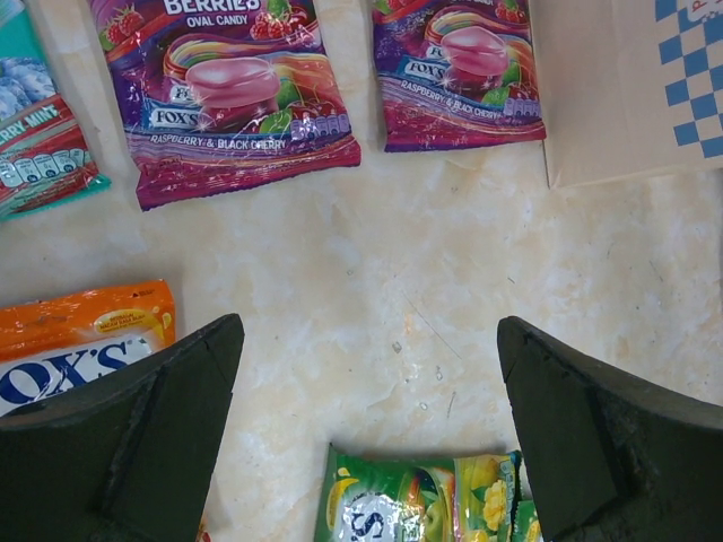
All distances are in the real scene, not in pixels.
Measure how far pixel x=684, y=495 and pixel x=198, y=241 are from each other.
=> 25.7 cm
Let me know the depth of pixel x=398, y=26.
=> 29.1 cm
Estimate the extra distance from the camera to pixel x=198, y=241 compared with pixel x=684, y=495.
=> 20.4 cm
